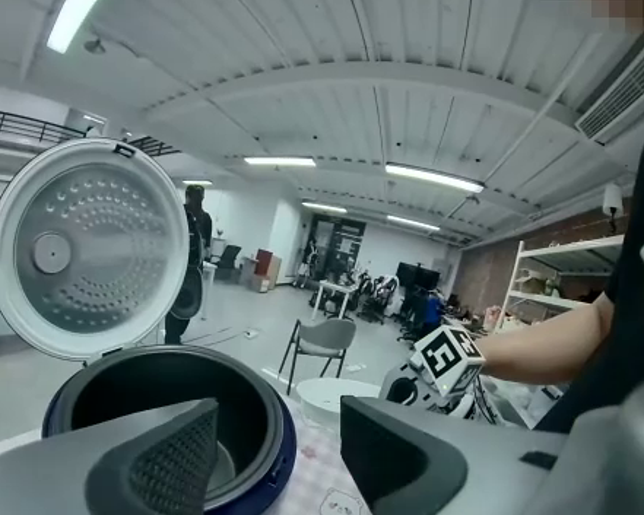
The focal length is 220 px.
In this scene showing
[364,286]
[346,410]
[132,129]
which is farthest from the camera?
[364,286]

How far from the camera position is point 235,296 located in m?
3.838

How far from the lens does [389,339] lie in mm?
3994

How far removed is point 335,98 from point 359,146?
1.052m

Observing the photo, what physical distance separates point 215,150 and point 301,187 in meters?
2.137

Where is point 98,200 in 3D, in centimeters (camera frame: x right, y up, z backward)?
(-24.8, 7.8, -17.4)

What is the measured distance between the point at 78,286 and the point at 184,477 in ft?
0.855

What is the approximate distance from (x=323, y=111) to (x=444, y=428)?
10.184ft

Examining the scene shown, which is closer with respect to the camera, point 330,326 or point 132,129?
point 330,326

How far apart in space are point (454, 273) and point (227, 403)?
6143mm

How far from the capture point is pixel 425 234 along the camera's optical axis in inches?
211.93

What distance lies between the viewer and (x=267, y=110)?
260.6cm

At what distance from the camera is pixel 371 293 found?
15.549 feet

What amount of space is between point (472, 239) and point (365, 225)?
2674 millimetres

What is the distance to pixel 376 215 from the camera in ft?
17.370

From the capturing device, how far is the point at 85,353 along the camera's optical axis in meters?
0.151

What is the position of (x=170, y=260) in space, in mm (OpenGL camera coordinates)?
(-237, 2, -297)

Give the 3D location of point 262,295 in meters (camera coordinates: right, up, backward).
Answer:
(-1.241, -0.786, -4.434)

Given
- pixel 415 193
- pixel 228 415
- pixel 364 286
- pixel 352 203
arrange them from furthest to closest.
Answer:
pixel 352 203, pixel 364 286, pixel 415 193, pixel 228 415

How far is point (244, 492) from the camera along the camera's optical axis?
0.347 ft

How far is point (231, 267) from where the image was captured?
4.644 metres

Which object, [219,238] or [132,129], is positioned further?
[219,238]

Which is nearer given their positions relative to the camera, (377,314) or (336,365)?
(336,365)
